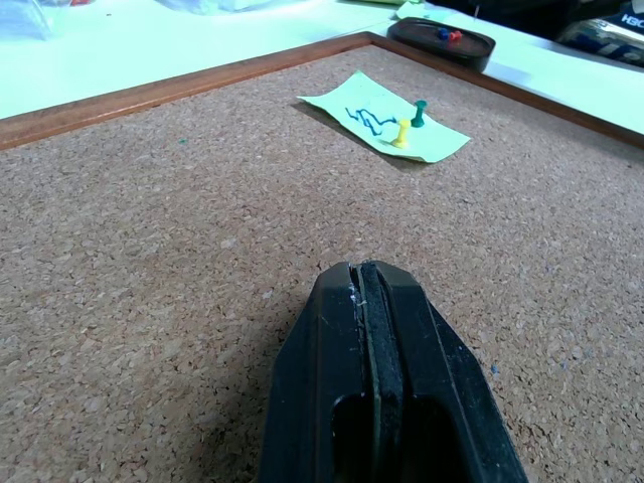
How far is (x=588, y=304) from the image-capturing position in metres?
0.127

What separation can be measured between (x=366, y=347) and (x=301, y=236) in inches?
2.79

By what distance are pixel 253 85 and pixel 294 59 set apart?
1.83 inches

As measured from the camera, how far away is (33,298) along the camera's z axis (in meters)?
0.100

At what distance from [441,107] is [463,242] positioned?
4.81 inches

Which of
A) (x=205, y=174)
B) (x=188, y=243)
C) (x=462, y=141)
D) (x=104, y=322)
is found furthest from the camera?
(x=462, y=141)

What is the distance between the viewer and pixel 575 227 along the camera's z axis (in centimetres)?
15.8

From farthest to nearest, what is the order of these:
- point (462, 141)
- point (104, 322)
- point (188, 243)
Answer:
point (462, 141), point (188, 243), point (104, 322)

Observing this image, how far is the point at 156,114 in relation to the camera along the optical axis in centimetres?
17.7

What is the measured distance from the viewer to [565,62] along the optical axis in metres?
0.389

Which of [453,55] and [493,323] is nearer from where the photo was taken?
[493,323]

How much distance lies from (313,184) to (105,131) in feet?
0.295

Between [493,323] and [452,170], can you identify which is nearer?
[493,323]

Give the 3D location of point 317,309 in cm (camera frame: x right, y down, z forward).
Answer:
(-0.1, 1.2, 7.2)

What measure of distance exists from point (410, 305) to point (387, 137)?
0.134 metres

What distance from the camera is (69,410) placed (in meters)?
0.082

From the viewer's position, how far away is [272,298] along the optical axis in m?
0.111

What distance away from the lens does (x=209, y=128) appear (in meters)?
0.174

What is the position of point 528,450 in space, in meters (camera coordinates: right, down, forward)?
(0.048, 0.048, 0.090)

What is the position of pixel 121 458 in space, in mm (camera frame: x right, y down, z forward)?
(-40, 43, 77)

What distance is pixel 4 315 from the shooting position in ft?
0.314

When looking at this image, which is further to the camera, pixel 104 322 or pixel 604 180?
pixel 604 180

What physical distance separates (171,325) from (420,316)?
0.064m
